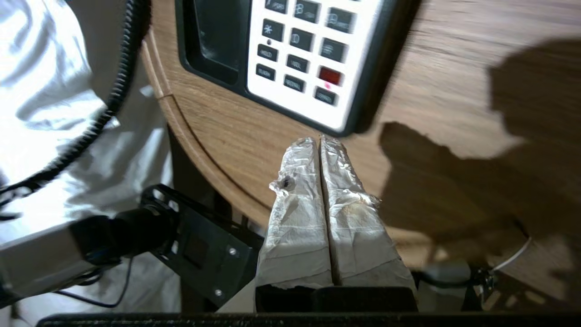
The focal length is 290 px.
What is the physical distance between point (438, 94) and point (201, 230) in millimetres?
474

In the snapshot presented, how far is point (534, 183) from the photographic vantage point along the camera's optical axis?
153 millimetres

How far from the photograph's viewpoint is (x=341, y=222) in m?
0.08

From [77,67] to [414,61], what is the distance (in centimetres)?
54.1

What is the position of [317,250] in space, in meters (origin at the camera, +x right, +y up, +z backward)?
(0.007, -0.022, -0.074)

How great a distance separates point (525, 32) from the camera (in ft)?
0.46

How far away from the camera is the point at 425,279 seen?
18.7 centimetres

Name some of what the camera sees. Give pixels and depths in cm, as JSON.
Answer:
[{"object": "keypad", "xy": [312, 49], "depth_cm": 15.9}]

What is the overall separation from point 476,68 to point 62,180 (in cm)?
69.4

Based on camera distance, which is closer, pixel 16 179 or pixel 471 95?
pixel 471 95

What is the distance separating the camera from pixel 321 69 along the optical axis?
0.16 meters

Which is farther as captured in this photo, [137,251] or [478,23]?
[137,251]

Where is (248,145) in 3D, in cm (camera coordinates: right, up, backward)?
(-3.7, 1.5, -25.2)

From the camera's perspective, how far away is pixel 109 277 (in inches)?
28.33

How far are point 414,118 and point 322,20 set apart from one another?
0.259ft

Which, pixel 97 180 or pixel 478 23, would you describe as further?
pixel 97 180

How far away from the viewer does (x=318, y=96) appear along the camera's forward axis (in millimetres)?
170

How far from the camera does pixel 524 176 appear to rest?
0.15 m
